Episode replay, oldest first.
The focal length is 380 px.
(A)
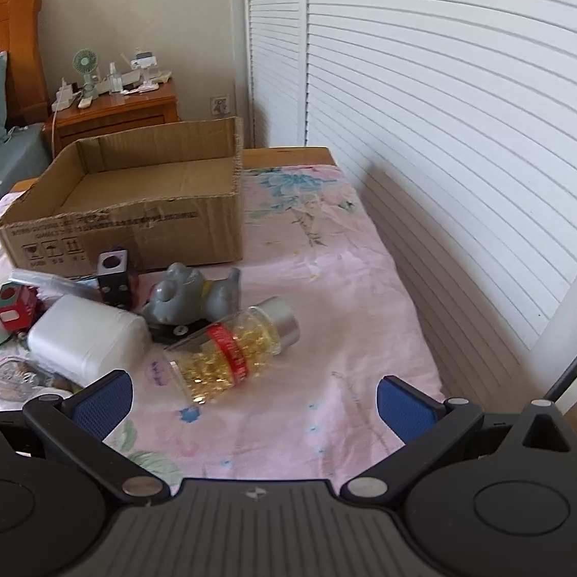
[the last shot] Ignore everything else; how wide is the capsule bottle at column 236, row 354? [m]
0.046 m
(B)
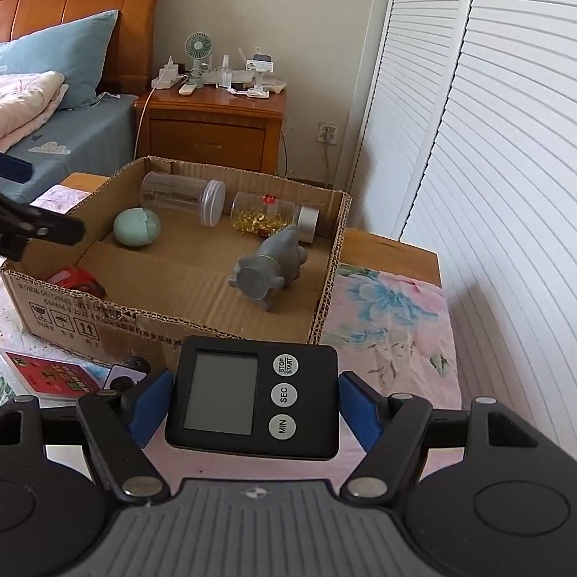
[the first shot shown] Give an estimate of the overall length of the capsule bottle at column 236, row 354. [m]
0.094 m
